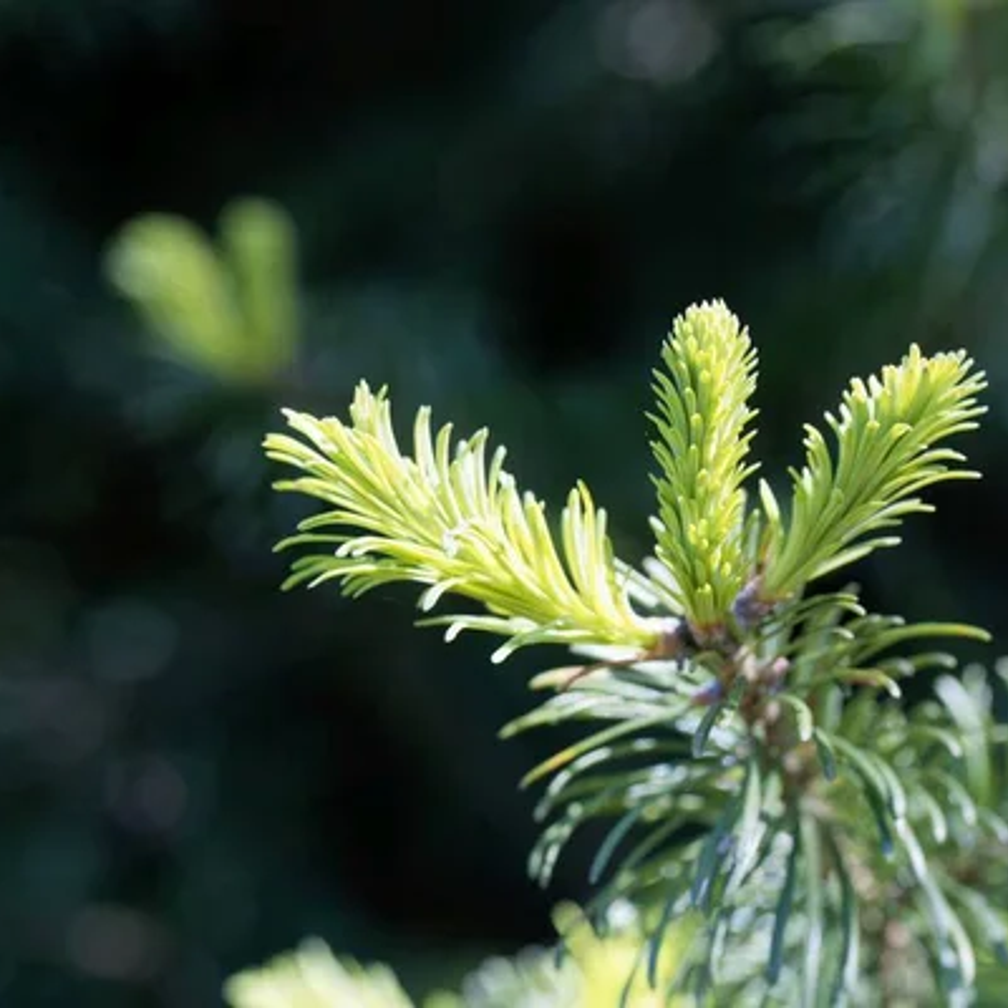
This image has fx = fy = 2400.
the spruce sprig located at (x=452, y=530) maximum length ... 5.0 cm
the spruce sprig located at (x=452, y=530) camera depth ... 27.1 cm
